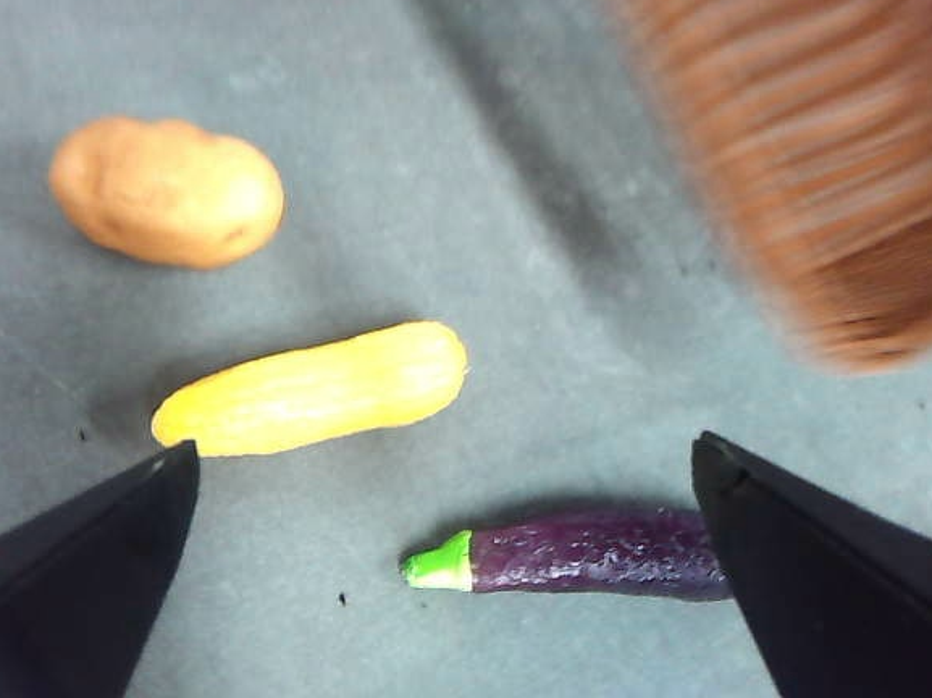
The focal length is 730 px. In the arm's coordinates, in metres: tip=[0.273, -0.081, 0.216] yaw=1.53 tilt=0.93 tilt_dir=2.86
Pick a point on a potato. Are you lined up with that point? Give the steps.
Potato: at (165, 193)
Where the gripper would land if it went straight down: (297, 620)
Error right in the picture ≈ -0.076 m
Error up in the picture ≈ 0.149 m
Picture right, in the arm's axes = (cos(yaw), sin(yaw)) = (cos(1.53), sin(1.53)) = (0.041, 0.999)
Picture up, in the arm's axes = (-sin(yaw), cos(yaw)) = (-0.999, 0.041)
Move = error right × picture right + error up × picture up = -0.076 × (0.041, 0.999) + 0.149 × (-0.999, 0.041) = (-0.152, -0.070) m
New position = tip + move = (0.273, -0.081) + (-0.152, -0.070) = (0.121, -0.151) m
Distance to move = √((-0.152)² + (-0.070)²) = 0.167 m
Lined up (within 0.02 m)? 0.167 ≥ 0.02, so no
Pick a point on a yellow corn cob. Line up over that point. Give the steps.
Yellow corn cob: at (394, 375)
Where the gripper would land if it went straight down: (297, 620)
Error right in the picture ≈ 0.025 m
Error up in the picture ≈ 0.090 m
Picture right, in the arm's axes = (cos(yaw), sin(yaw)) = (cos(1.53), sin(1.53)) = (0.041, 0.999)
Picture up, in the arm's axes = (-sin(yaw), cos(yaw)) = (-0.999, 0.041)
Move = error right × picture right + error up × picture up = 0.025 × (0.041, 0.999) + 0.090 × (-0.999, 0.041) = (-0.089, 0.029) m
New position = tip + move = (0.273, -0.081) + (-0.089, 0.029) = (0.184, -0.052) m
Distance to move = √((-0.089)² + 0.029²) = 0.094 m
Lined up to begin with (within 0.02 m)? 0.094 ≥ 0.02, so no
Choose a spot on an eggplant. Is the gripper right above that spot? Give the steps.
Eggplant: at (650, 551)
Where the gripper would land if it went straight down: (297, 620)
Error right in the picture ≈ 0.146 m
Error up in the picture ≈ 0.029 m
Picture right, in the arm's axes = (cos(yaw), sin(yaw)) = (cos(1.53), sin(1.53)) = (0.041, 0.999)
Picture up, in the arm's axes = (-sin(yaw), cos(yaw)) = (-0.999, 0.041)
Move = error right × picture right + error up × picture up = 0.146 × (0.041, 0.999) + 0.029 × (-0.999, 0.041) = (-0.023, 0.147) m
New position = tip + move = (0.273, -0.081) + (-0.023, 0.147) = (0.250, 0.066) m
Distance to move = √((-0.023)² + 0.147²) = 0.149 m
Lined up (within 0.02 m)? 0.149 ≥ 0.02, so no
